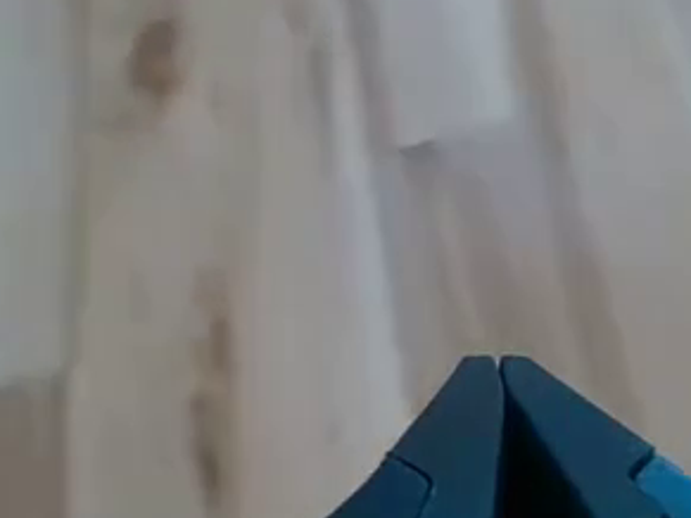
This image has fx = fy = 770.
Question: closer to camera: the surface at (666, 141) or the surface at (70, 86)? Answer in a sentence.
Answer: In this photo, of the surface at (666, 141) and the surface at (70, 86), the one closer to the camera is the surface at (666, 141).

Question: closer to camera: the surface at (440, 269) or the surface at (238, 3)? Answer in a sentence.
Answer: In this photo, of the surface at (440, 269) and the surface at (238, 3), the one closer to the camera is the surface at (440, 269).

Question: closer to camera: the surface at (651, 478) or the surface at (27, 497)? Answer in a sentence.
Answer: In this photo, of the surface at (651, 478) and the surface at (27, 497), the one closer to the camera is the surface at (651, 478).

